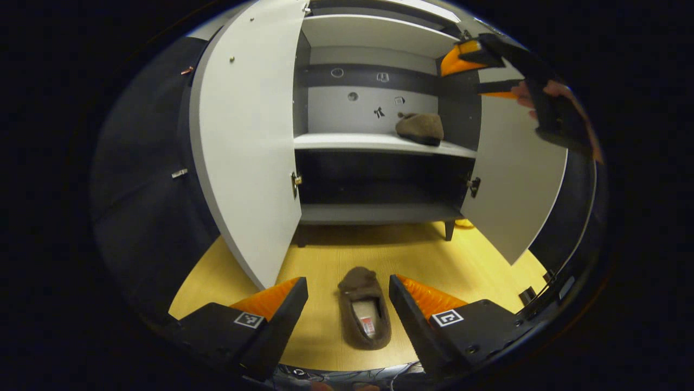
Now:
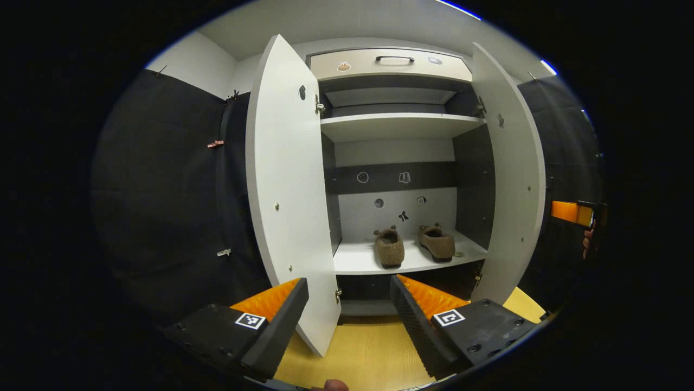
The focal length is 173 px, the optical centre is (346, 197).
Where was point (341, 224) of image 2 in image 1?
[309, 115]
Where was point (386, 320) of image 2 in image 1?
[361, 239]
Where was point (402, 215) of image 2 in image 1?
[377, 111]
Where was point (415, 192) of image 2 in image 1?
[393, 92]
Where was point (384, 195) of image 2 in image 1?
[359, 89]
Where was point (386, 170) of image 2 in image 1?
[363, 68]
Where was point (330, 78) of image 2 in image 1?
out of view
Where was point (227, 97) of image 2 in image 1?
out of view
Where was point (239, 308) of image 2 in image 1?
on the gripper
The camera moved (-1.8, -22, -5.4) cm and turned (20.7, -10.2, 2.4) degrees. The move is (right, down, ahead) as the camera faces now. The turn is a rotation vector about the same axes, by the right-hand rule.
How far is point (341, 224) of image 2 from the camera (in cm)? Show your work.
Match in image 1: (309, 115)
Lens distortion: too large to triangulate
Depth by eye ≈ 69.4 cm
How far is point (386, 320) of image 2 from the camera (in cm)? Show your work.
Match in image 1: (361, 239)
Lens distortion: too large to triangulate
Depth by eye ≈ 48.4 cm
